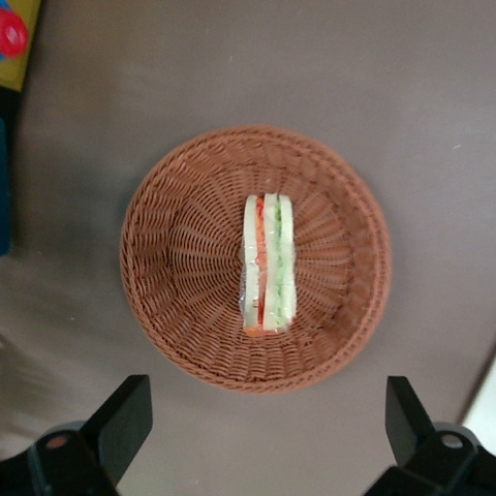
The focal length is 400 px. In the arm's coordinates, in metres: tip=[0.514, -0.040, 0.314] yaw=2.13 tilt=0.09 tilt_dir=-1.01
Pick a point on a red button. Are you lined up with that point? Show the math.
Red button: pixel (6, 32)
Going straight down, the gripper lands at: (313, 255)
Error right in the image ≈ -0.295 m
Error up in the image ≈ 0.228 m
Image right, in the arm's axes = (cos(yaw), sin(yaw)) = (cos(2.13), sin(2.13)) = (-0.531, 0.848)
Image up, in the arm's axes = (-sin(yaw), cos(yaw)) = (-0.848, -0.531)
Move = error right · image right + error up · image up = -0.295 · (-0.531, 0.848) + 0.228 · (-0.848, -0.531) = (-0.037, -0.371) m
Goal = tip + move = (0.514, -0.040) + (-0.037, -0.371) = (0.477, -0.411) m
Distance to move = √((-0.037)² + (-0.371)²) = 0.373 m
Lined up (within 0.02 m)? 0.373 ≥ 0.02, so no
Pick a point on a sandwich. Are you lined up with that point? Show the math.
Sandwich: pixel (268, 267)
Going straight down, the gripper lands at: (313, 255)
Error right in the image ≈ -0.039 m
Error up in the image ≈ 0.002 m
Image right, in the arm's axes = (cos(yaw), sin(yaw)) = (cos(2.13), sin(2.13)) = (-0.531, 0.848)
Image up, in the arm's axes = (-sin(yaw), cos(yaw)) = (-0.848, -0.531)
Move = error right · image right + error up · image up = -0.039 · (-0.531, 0.848) + 0.002 · (-0.848, -0.531) = (0.019, -0.034) m
Goal = tip + move = (0.514, -0.040) + (0.019, -0.034) = (0.533, -0.074) m
Distance to move = √(0.019² + (-0.034)²) = 0.039 m
Lined up (within 0.02 m)? 0.039 ≥ 0.02, so no
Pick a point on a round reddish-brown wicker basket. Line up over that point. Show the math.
Round reddish-brown wicker basket: pixel (181, 257)
Going straight down, the gripper lands at: (313, 255)
Error right in the image ≈ -0.158 m
Error up in the image ≈ -0.006 m
Image right, in the arm's axes = (cos(yaw), sin(yaw)) = (cos(2.13), sin(2.13)) = (-0.531, 0.848)
Image up, in the arm's axes = (-sin(yaw), cos(yaw)) = (-0.848, -0.531)
Move = error right · image right + error up · image up = -0.158 · (-0.531, 0.848) + (-0.006) · (-0.848, -0.531) = (0.089, -0.131) m
Goal = tip + move = (0.514, -0.040) + (0.089, -0.131) = (0.603, -0.171) m
Distance to move = √(0.089² + (-0.131)²) = 0.158 m
Lined up to begin with (within 0.02 m)? 0.158 ≥ 0.02, so no
